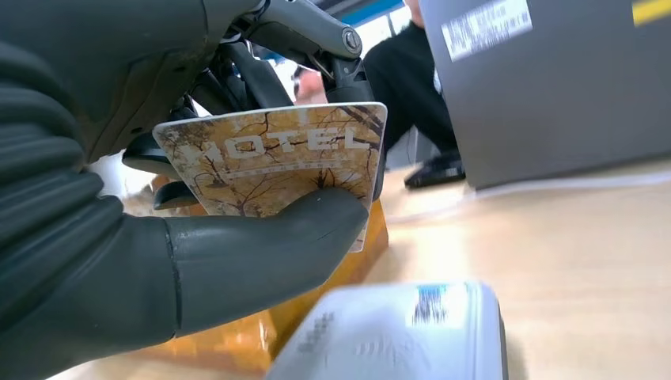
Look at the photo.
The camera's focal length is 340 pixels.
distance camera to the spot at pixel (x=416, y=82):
70.3 cm.
